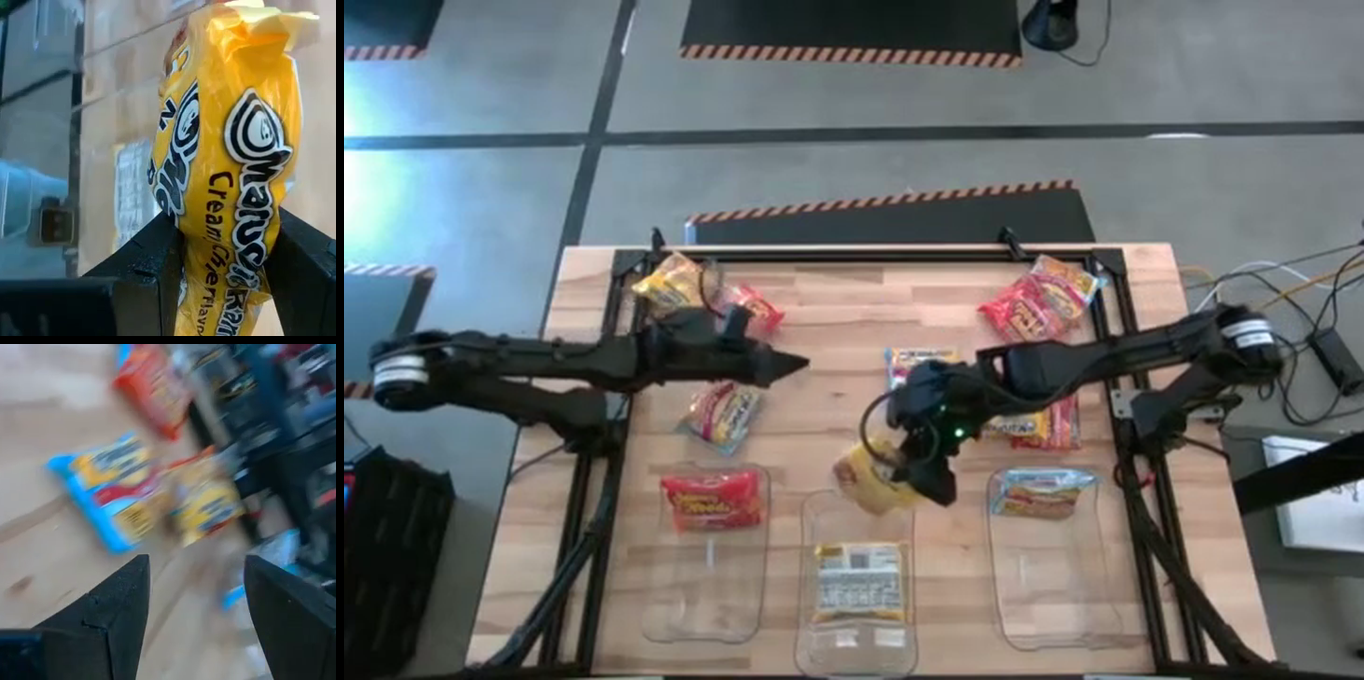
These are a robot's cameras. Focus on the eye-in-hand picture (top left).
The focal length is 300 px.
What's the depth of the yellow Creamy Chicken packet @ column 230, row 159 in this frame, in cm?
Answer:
Estimated at 6.8 centimetres.
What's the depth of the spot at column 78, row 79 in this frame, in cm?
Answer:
Estimated at 45.5 centimetres.
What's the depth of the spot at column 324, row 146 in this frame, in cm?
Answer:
Estimated at 25.5 centimetres.
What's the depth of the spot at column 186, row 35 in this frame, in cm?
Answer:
Estimated at 8.3 centimetres.
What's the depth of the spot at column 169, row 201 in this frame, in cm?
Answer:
Estimated at 8.6 centimetres.
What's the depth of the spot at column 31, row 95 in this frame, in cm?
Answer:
Estimated at 215.1 centimetres.
